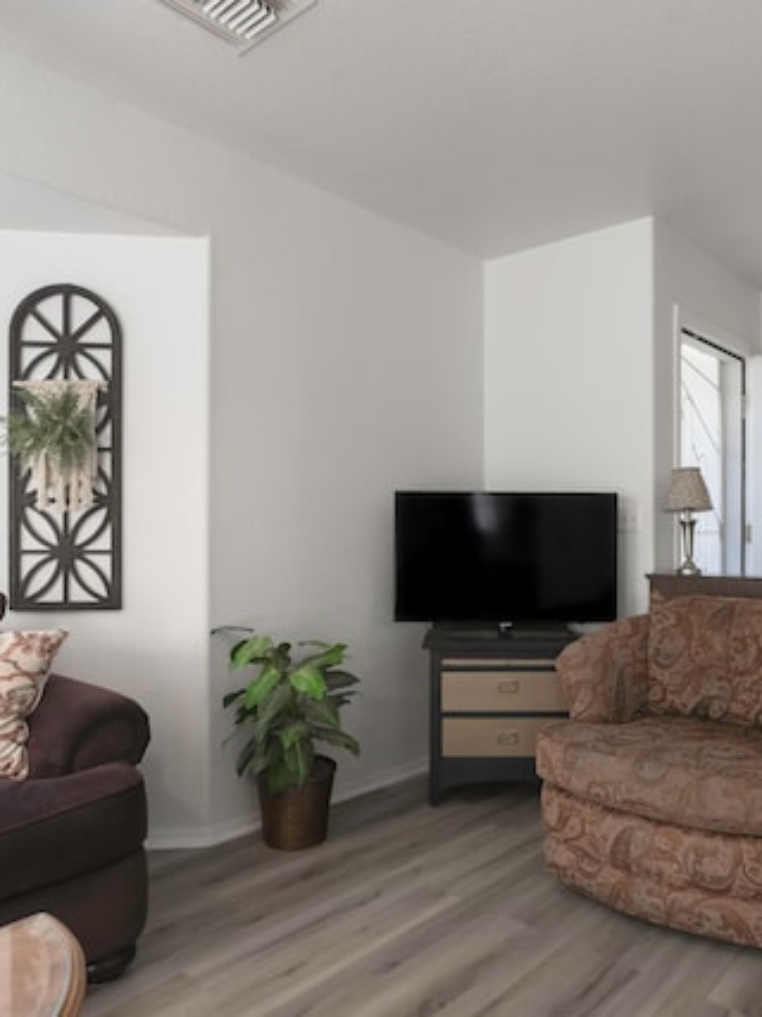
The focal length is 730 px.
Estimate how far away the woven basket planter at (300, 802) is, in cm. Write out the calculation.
Edge pixels: (314, 755), (314, 846)
Real size ≈ 32.4 cm
Apparent size = 846 − 755 = 91 px
Depth = focal length × real size ÷ apparent size = 730 × 32.4 ÷ 91 = 259.9 cm
